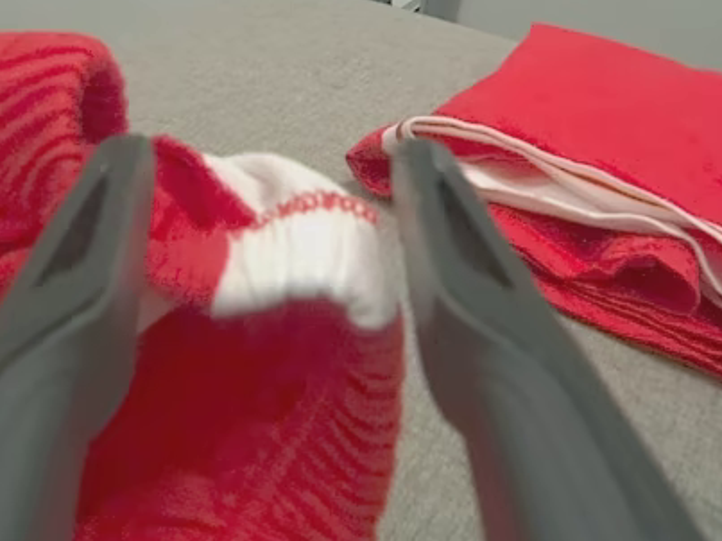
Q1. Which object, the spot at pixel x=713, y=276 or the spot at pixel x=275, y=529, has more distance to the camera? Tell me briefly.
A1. the spot at pixel x=713, y=276

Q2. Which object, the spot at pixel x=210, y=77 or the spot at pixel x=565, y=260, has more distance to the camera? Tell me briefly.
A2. the spot at pixel x=210, y=77

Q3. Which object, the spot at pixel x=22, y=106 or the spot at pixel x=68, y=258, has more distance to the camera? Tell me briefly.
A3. the spot at pixel x=22, y=106

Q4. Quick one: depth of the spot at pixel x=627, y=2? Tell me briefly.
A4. Approximately 921 millimetres.

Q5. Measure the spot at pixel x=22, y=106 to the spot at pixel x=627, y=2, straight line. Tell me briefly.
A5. ~915 millimetres

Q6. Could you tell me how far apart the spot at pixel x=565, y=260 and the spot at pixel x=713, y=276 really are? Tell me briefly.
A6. Looks like 45 millimetres.

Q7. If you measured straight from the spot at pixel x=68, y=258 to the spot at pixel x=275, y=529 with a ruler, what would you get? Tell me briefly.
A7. About 49 millimetres.

